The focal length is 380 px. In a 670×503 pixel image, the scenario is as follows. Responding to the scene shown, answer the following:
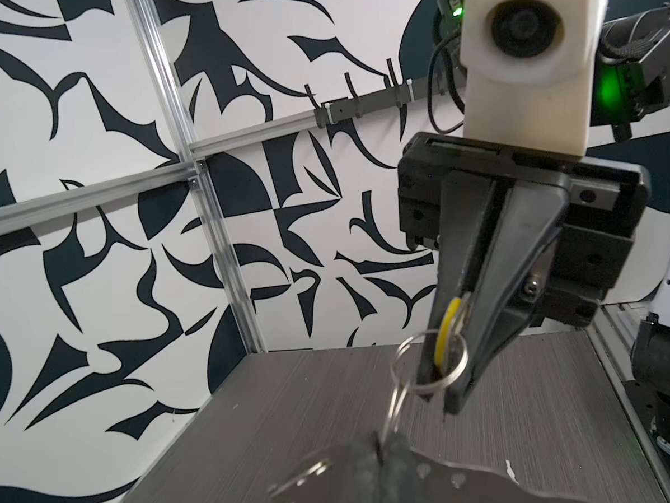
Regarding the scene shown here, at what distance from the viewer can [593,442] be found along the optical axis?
0.435 metres

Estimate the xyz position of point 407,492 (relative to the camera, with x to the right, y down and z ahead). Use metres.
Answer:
(0.014, 0.043, 0.072)

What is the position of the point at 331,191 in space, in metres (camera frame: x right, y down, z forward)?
(-0.002, -0.116, 0.777)

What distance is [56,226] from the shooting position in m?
0.609

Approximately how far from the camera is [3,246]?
1.803 feet

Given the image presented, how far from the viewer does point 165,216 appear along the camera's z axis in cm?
78.9

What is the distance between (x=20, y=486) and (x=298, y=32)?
0.756 metres

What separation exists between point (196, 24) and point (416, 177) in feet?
2.534

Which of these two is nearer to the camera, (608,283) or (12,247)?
(608,283)

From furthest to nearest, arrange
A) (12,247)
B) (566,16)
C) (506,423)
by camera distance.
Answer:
(12,247) > (506,423) > (566,16)

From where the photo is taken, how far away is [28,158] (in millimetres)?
583

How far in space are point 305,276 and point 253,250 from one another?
0.134m

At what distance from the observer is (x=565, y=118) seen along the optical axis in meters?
0.129

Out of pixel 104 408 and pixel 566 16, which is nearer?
pixel 566 16

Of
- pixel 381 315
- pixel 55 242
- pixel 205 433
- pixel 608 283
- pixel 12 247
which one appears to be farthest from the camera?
pixel 381 315

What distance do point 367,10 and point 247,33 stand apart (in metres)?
0.238

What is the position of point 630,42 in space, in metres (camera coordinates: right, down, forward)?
(0.191, -0.126, 0.218)

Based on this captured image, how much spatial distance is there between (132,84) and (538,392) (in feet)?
2.853

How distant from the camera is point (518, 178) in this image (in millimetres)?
137

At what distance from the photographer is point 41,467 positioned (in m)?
0.556

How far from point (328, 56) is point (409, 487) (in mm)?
727

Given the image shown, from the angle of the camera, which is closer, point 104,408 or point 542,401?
point 542,401

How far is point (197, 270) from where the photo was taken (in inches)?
33.34
